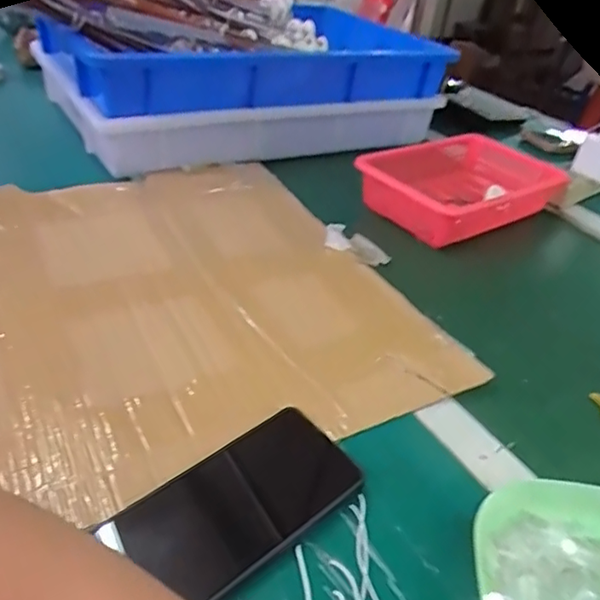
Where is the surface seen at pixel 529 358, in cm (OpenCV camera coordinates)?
(21.3, 5.4, 52.6)

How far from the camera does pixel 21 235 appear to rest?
64.3 centimetres

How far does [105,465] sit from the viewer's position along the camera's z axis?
37.0 centimetres

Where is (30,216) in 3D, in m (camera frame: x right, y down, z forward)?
(-0.299, -0.092, 0.630)

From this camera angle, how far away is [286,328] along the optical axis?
0.493m

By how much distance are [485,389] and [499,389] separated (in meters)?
0.015

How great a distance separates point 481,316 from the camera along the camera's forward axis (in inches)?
22.79

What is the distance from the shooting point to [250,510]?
35.6cm

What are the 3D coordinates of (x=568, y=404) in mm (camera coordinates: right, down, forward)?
(224, 87, 473)

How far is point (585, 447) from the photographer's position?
439 mm

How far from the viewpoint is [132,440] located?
391 millimetres

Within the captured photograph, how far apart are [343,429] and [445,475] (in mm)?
77

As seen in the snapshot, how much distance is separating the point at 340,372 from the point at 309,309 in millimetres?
70

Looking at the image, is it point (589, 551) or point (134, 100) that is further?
point (134, 100)

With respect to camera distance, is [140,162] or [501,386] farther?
[140,162]

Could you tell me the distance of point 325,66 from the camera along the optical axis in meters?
0.773

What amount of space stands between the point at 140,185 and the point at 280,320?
297mm

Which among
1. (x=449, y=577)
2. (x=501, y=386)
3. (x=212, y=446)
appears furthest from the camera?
(x=501, y=386)

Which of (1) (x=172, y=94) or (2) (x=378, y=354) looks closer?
(2) (x=378, y=354)

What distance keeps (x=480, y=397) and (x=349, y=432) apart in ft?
0.393

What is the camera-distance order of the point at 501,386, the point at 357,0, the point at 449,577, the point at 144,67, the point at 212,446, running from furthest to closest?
the point at 357,0, the point at 144,67, the point at 501,386, the point at 212,446, the point at 449,577

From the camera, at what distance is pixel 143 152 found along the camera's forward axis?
0.752 metres

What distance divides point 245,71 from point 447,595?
595 mm
